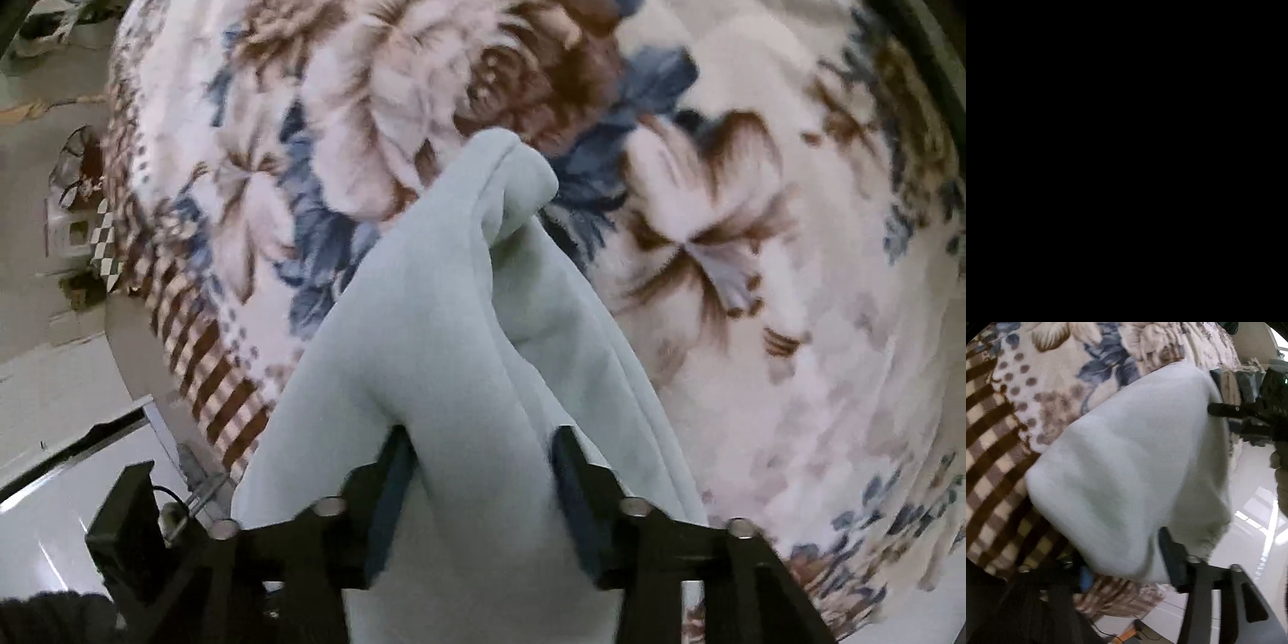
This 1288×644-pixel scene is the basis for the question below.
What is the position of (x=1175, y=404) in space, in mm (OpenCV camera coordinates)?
(42, -71, 118)

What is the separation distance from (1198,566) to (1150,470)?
7.6cm

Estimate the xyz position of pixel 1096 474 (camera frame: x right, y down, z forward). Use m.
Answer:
(-0.018, -0.005, 0.088)

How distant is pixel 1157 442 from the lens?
116 millimetres

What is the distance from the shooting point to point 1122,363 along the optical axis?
5.50 inches

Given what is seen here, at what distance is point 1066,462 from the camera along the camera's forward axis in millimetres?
84

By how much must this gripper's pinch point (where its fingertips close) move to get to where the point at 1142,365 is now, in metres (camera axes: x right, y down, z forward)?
(0.018, -0.202, 0.030)

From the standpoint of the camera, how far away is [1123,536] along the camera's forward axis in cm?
9.5

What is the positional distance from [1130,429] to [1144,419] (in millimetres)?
16

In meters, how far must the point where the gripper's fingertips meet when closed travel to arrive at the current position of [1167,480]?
0.057

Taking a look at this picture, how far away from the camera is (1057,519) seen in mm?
78

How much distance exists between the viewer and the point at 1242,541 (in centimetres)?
52.7

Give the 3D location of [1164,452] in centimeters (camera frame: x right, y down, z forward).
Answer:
(3.1, -2.6, 12.0)

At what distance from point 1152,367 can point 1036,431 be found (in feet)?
0.587

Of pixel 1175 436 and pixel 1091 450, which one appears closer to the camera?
pixel 1091 450

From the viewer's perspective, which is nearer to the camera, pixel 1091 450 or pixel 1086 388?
pixel 1091 450

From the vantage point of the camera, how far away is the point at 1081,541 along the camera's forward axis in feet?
0.274

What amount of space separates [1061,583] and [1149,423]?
119 mm

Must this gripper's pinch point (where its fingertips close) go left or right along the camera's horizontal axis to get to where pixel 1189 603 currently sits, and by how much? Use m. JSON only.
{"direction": "right", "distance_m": 0.026}

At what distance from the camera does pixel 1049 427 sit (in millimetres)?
112

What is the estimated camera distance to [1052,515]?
0.078 meters

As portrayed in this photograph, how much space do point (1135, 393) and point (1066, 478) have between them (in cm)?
8.6

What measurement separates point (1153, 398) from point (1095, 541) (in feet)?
0.380

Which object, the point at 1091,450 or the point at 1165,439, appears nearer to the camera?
the point at 1091,450

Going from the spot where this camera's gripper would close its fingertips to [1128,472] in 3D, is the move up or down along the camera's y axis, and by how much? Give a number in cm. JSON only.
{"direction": "up", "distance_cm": 5.0}
